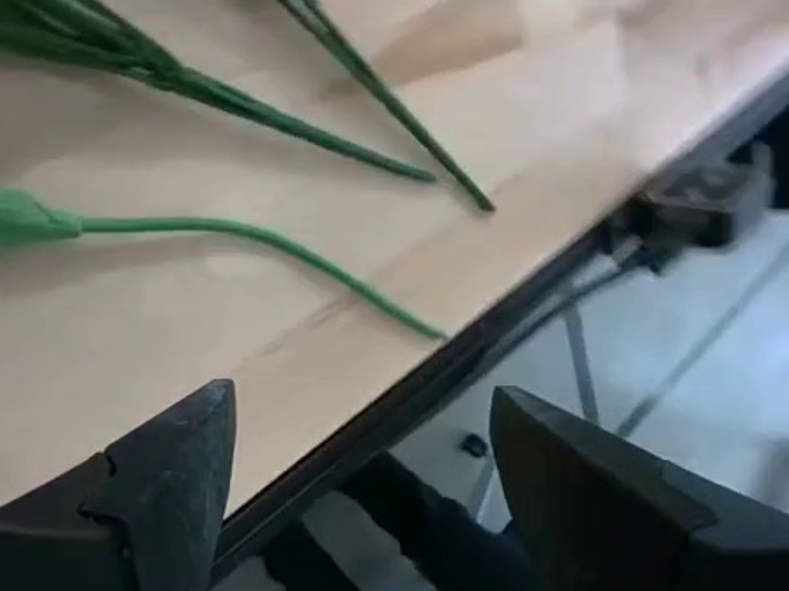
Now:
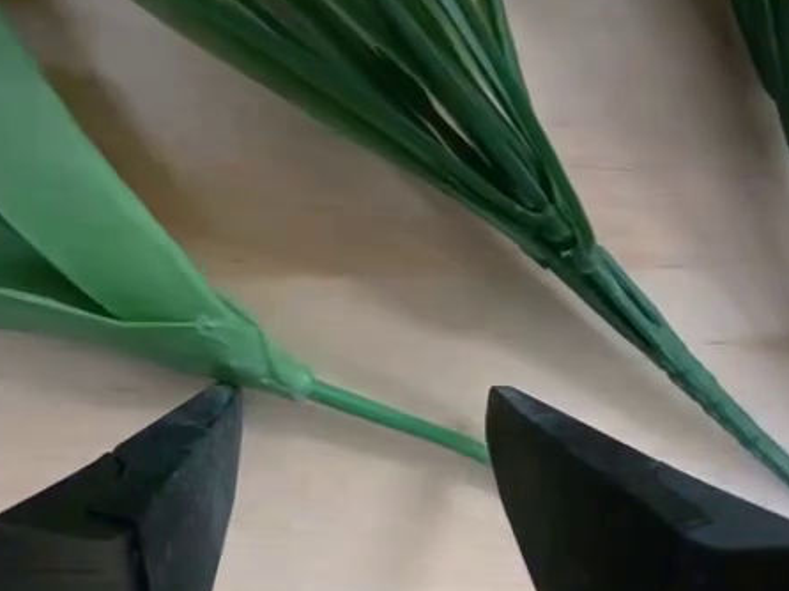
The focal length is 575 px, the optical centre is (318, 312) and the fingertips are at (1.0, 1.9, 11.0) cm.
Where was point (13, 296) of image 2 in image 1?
out of view
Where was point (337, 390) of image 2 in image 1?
[97, 220]
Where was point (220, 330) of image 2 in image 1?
[3, 201]
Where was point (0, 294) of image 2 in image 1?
out of view
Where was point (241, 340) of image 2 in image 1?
[21, 204]
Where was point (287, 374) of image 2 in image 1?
[63, 220]
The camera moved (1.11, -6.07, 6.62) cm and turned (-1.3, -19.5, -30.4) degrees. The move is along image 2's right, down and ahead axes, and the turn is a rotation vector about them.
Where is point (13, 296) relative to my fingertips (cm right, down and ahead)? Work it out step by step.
Same point in image 1: out of view, so can't triangulate
Depth ~ 9.0 cm
Right of the camera = (x - centre x) * depth / focal length = (13 - 318) * 9.0 / 575 = -4.8 cm
Down from the camera = (y - centre y) * depth / focal length = (296 - 312) * 9.0 / 575 = -0.3 cm
From the fingertips = (right, down, depth) - fingertips = (-4.8, -0.3, 9.0) - (1.0, 1.9, 11.0) = (-5.8, -2.2, -2.0) cm
If I closed now, would that point be between the fingertips? no
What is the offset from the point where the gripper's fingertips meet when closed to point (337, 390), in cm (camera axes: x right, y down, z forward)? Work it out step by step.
Same point in image 1: (97, 220)
Lens distortion: small
Corrected for the turn = (97, 220) rotated by (1.3, 19.5, 30.4) degrees = (369, 167)
Parallax in y = 167 - 390 = -223 px
Pixels from centre = 167 - 312 = -145 px
Depth = (focal length * move down - pixels from centre * move ahead) / parallax = (575 * (-6.07) - (-145) * 6.62) / (-223) = (-3490.25 - (-959.9)) / (-223) = -2530.35 / (-223) = 11.3 cm
Right of the camera = (x - centre x) * depth / focal length = (337 - 318) * 11.3 / 575 = 0.4 cm
Down from the camera = (y - centre y) * depth / focal length = (390 - 312) * 11.3 / 575 = 1.5 cm
From the fingertips = (right, down, depth) - fingertips = (0.4, 1.5, 11.3) - (1.0, 1.9, 11.0) = (-0.6, -0.4, 0.3) cm
If I closed now, would that point be between the fingertips? yes
